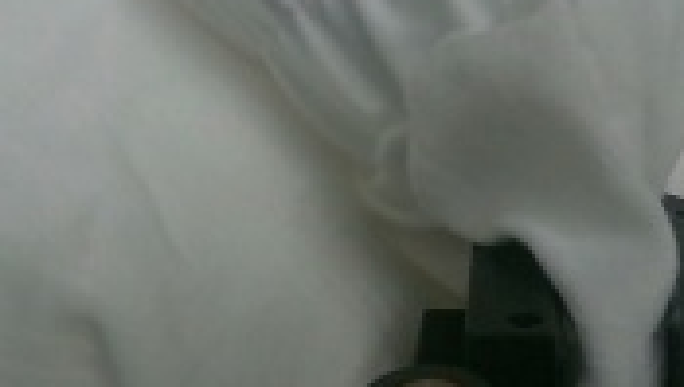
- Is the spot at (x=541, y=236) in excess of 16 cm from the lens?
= No.
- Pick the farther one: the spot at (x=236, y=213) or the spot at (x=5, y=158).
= spot at (x=5, y=158)
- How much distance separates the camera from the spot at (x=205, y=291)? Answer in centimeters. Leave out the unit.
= 11.8
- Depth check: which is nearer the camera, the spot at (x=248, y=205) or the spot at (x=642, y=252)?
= spot at (x=642, y=252)
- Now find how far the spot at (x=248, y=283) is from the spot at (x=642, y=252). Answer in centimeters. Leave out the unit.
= 5.6
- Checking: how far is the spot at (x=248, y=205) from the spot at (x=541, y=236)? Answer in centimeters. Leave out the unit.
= 4.9
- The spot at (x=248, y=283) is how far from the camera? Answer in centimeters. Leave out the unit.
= 11.9
